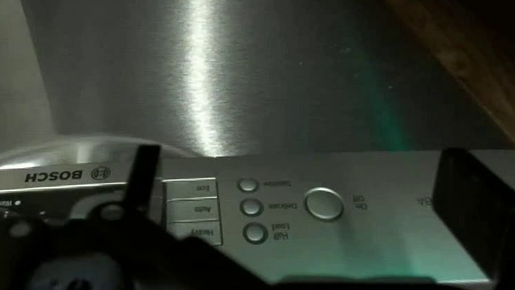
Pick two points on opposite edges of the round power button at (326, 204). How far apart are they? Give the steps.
Actual size ≈ 2.2 cm
Endpoints: (305, 204), (343, 204)
Size in pixels = 343 - 305 = 38 px
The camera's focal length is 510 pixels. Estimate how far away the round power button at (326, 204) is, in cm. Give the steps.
Depth = focal length * actual size / size in pixels = 510 * 2.2 / 38 = 29.5 cm
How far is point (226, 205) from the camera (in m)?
0.288
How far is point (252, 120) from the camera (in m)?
0.376
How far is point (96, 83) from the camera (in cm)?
43.4
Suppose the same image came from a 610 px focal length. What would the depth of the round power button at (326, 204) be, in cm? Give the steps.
Depth = focal length * actual size / size in pixels = 610 * 2.2 / 38 = 35.3 cm
